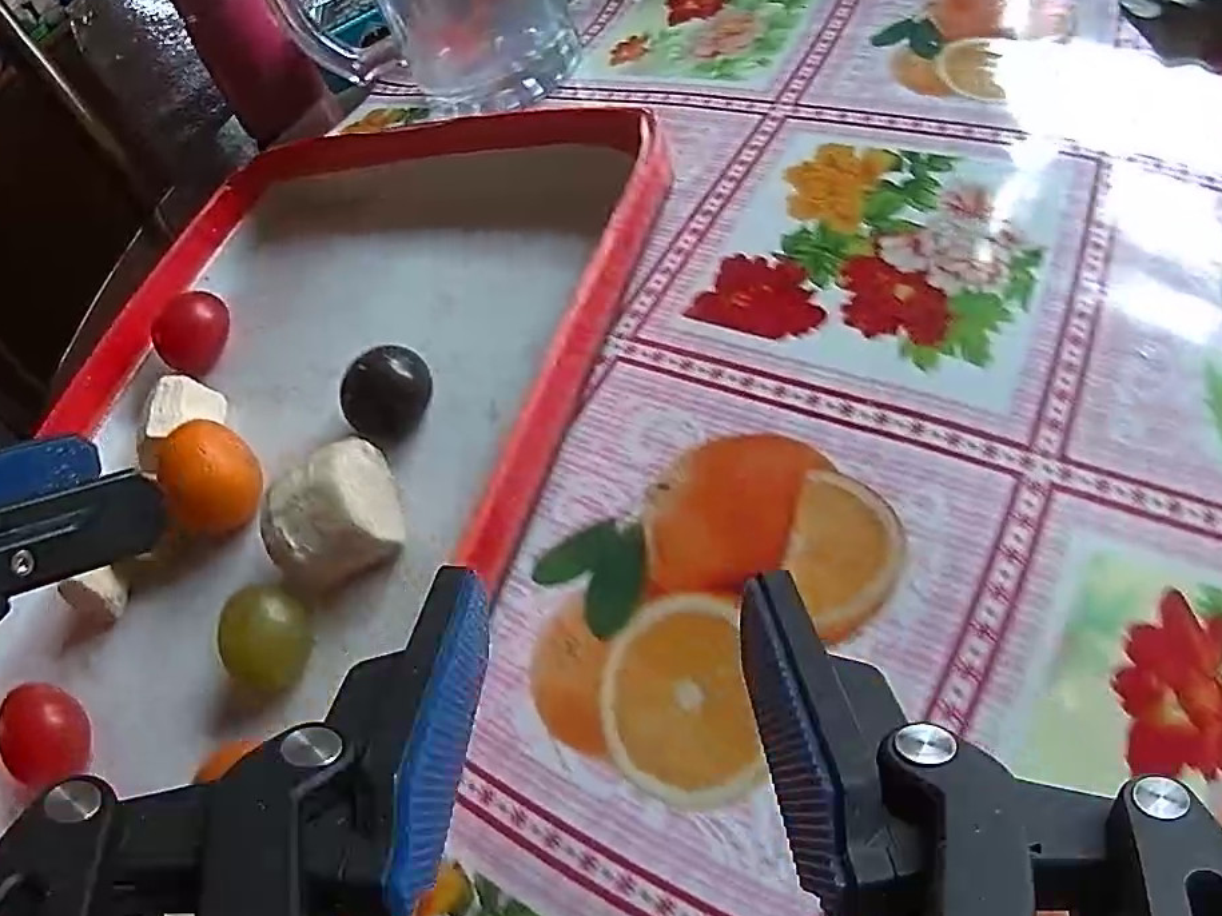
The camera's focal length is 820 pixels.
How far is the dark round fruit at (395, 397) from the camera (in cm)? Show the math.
Actual size ~ 2.7 cm
Opposite edges: (345, 372), (424, 412)
Size in pixels = sqrt((424 - 345)**2 + (412 - 372)**2) = 89 px
Depth = focal length * actual size / size in pixels = 820 * 2.7 / 89 = 24.9 cm
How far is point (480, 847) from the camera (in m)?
0.16
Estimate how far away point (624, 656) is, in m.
0.18
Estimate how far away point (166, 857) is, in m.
0.06
